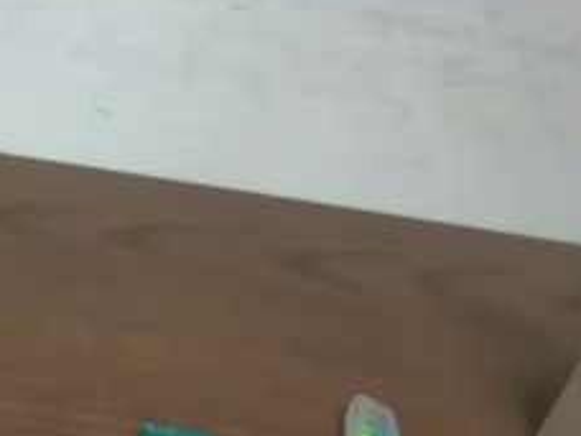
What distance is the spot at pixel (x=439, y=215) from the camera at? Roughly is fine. The depth is 0.68 m.
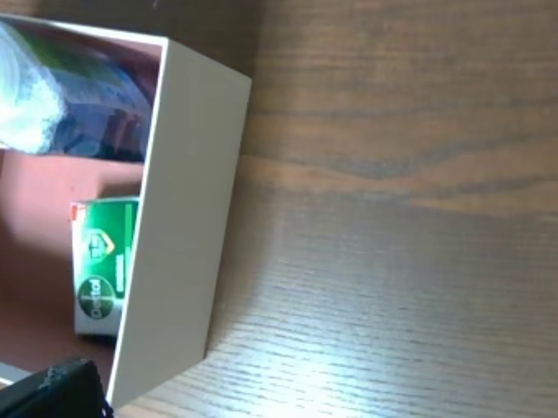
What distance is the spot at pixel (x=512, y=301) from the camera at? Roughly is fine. The depth is 0.29 m.
